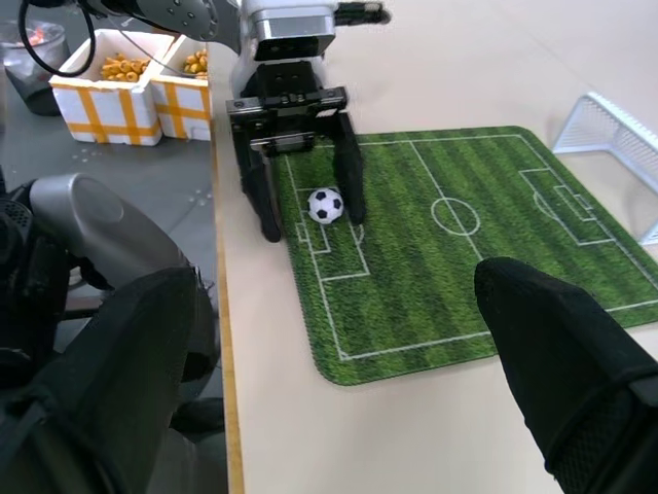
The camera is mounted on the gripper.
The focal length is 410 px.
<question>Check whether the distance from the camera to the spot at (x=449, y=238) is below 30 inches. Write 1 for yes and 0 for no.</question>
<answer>1</answer>
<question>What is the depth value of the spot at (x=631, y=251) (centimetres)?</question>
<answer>roughly 28.5 centimetres</answer>
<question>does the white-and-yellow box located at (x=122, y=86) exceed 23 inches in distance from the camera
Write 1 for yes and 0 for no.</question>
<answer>1</answer>
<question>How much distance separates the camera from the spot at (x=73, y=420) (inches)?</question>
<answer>roughly 2.1 inches</answer>
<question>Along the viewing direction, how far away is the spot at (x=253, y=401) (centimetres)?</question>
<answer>roughly 19.6 centimetres</answer>
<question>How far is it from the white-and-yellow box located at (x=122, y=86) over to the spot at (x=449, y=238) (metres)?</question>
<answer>roughly 1.510 metres</answer>
